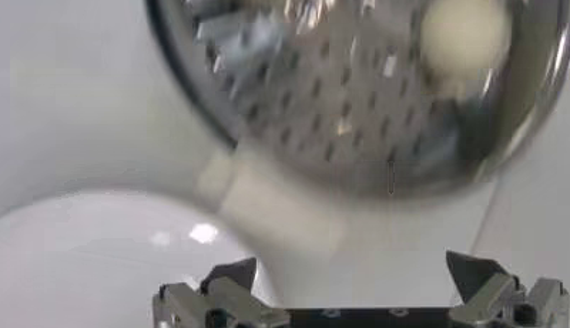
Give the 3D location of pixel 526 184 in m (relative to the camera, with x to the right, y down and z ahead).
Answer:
(0.290, 0.025, 0.538)

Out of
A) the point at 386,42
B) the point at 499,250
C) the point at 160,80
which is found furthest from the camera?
the point at 499,250

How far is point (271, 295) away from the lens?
0.463 m

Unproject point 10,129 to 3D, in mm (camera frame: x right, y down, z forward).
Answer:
(-226, -29, 410)

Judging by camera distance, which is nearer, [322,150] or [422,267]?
[322,150]

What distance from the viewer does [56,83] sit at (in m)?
0.418

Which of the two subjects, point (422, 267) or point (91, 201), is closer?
point (91, 201)

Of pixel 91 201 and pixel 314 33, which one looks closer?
pixel 314 33

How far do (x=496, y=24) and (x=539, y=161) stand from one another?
0.906 ft

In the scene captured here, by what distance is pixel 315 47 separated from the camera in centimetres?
33.1

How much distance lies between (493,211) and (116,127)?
0.433m

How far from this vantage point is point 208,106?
0.976 feet

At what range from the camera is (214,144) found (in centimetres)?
46.0

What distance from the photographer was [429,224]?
0.537 m

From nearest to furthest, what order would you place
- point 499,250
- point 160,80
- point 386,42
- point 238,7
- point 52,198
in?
point 238,7 → point 386,42 → point 52,198 → point 160,80 → point 499,250

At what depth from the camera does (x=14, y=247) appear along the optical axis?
0.403m

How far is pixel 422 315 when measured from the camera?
15.9 cm

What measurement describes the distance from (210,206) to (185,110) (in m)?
0.093

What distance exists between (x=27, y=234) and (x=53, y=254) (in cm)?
2.7

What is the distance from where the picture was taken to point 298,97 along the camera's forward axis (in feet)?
1.082

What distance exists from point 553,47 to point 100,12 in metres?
0.374

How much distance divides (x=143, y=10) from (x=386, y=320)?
0.371 metres

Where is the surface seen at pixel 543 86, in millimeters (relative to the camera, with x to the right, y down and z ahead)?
(188, -56, 322)
